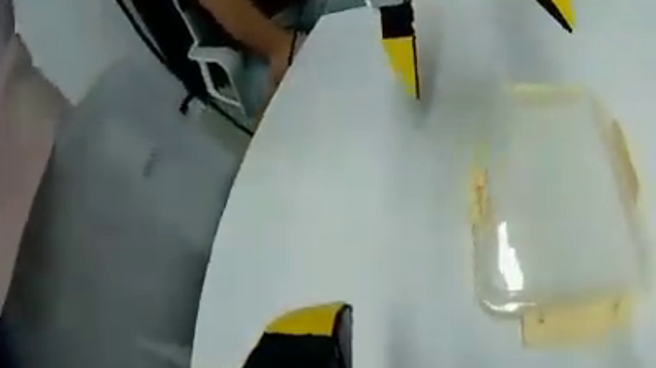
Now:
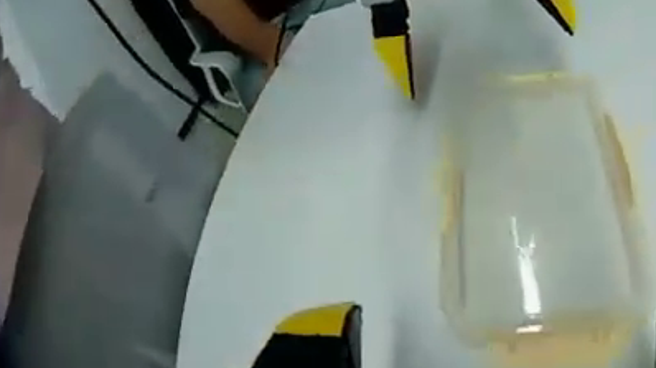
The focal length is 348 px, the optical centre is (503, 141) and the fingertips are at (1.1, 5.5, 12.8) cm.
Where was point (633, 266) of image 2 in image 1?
[639, 253]
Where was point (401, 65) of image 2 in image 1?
[408, 66]
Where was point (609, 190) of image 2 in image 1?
[615, 189]
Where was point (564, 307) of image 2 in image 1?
[578, 287]
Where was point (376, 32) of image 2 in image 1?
[384, 32]
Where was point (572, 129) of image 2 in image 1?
[579, 134]
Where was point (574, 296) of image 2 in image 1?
[585, 278]
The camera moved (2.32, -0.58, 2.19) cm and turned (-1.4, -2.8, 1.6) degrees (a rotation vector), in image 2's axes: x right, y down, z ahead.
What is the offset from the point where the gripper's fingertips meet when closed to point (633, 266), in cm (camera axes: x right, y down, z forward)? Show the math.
In image 1: (639, 253)
Lens distortion: large, but it mostly cancels out here
With the camera's turn undone = (639, 253) rotated by (1.4, 2.8, -1.6) degrees = (661, 242)
Shift in x = 661 − 633 = 28 px
Pixels from centre = 661 − 503 = 158 px
Depth = (focal length × move right − pixels from centre × move ahead) / shift = (348 × 2.32 − 158 × 2.19) / 28 = (807.36 − 346.02) / 28 = 461.34 / 28 = 16.5 cm
Right of the camera ≈ 6.8 cm
Down from the camera ≈ 6.5 cm
From the fingertips = (right, down, depth) − fingertips = (6.8, 6.5, 16.5) − (1.1, 5.5, 12.8) = (5.7, 1.0, 3.7) cm
Between the fingers? no
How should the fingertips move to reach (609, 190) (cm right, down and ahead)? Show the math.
In image 1: (615, 189)
Lens distortion: small
With the camera's turn undone = (615, 189) rotated by (1.4, 2.8, -1.6) degrees = (635, 178)
Shift in x = 635 − 609 = 26 px
Pixels from centre = 635 − 503 = 132 px
Depth = (focal length × move right − pixels from centre × move ahead) / shift = (348 × 2.32 − 132 × 2.19) / 26 = (807.36 − 289.08) / 26 = 518.28 / 26 = 19.9 cm
Right of the camera ≈ 6.2 cm
Down from the camera ≈ 2.9 cm
From the fingertips = (right, down, depth) − fingertips = (6.2, 2.9, 19.9) − (1.1, 5.5, 12.8) = (5.1, -2.6, 7.1) cm
Between the fingers? no
